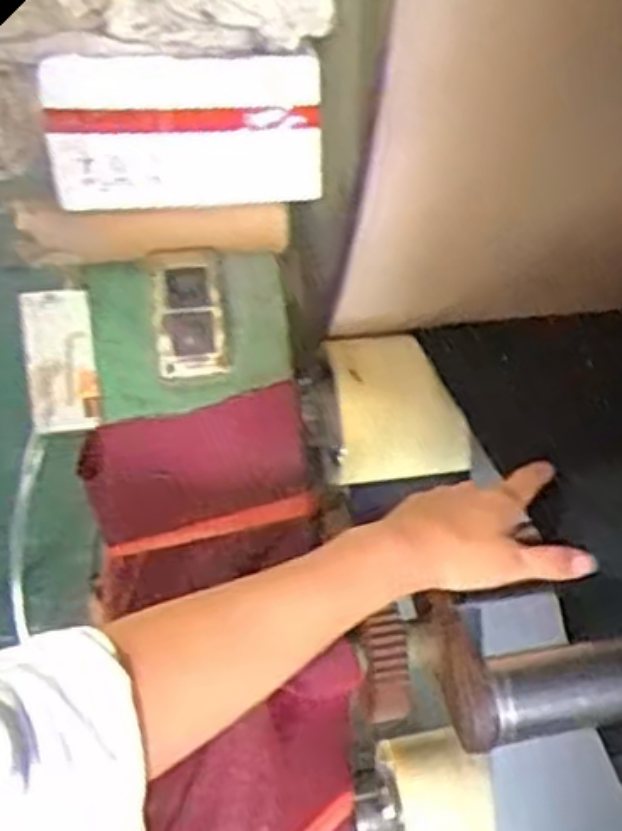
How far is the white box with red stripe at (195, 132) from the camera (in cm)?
61.1
